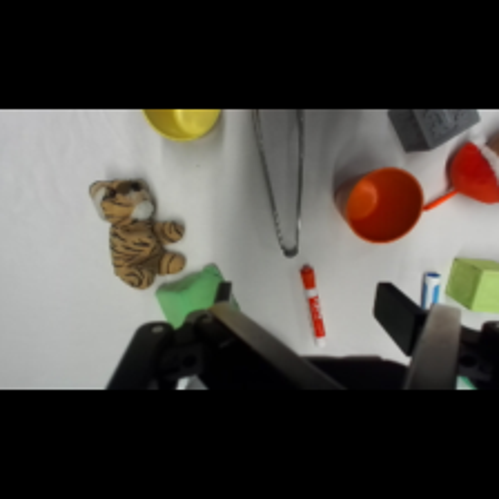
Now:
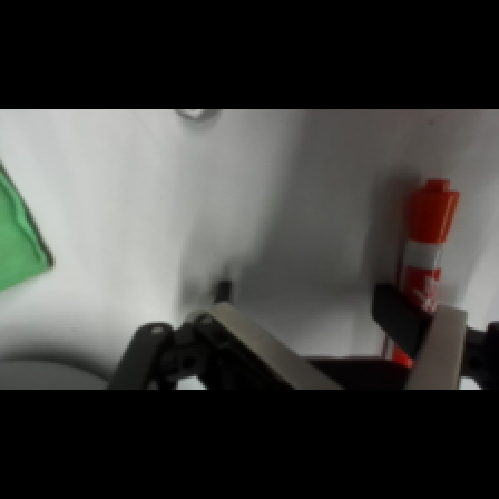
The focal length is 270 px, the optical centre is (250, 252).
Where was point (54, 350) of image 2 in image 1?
hidden
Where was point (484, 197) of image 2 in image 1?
[388, 259]
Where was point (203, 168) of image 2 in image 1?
[291, 266]
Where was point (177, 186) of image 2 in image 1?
[282, 273]
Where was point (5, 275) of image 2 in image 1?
hidden
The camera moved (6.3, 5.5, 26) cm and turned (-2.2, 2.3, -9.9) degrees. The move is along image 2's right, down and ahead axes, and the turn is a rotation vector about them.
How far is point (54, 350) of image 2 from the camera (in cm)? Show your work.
Match in image 1: hidden, so can't triangulate
Estimated depth ~ 16.7 cm
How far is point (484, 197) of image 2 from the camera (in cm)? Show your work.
Match in image 1: (388, 259)
Lens distortion: small
With the camera's turn undone = (388, 259) rotated by (2.2, -2.3, 9.9) degrees = (372, 271)
Disparity in x = 372 - 484 = -112 px
Pixels from centre = 372 - 250 = 122 px
Depth = (focal length * move right - pixels from centre * move ahead) / disparity = (270 * 6.3 - 122 * 26) / (-112) = (1701 - 3172) / (-112) = -1471 / (-112) = 13.1 cm
